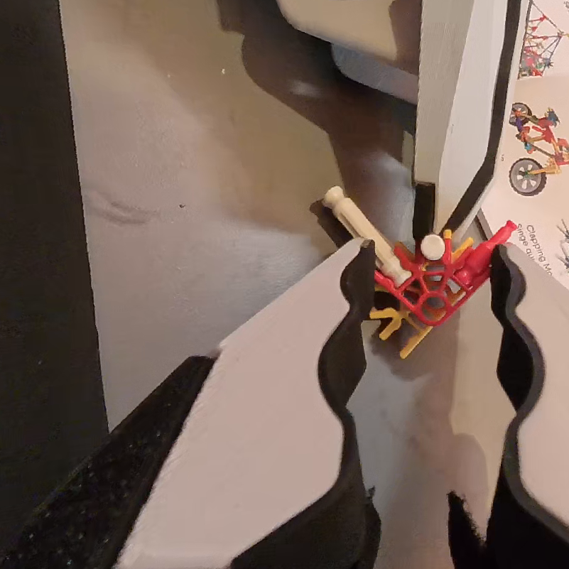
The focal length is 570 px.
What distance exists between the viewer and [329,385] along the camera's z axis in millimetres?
93

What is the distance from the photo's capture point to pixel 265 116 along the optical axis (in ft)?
0.60

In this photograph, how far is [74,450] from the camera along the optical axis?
0.438 ft

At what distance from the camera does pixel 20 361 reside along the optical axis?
0.440 feet

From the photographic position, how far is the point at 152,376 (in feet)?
0.50

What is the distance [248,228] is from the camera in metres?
0.17

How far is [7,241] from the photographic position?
143 mm
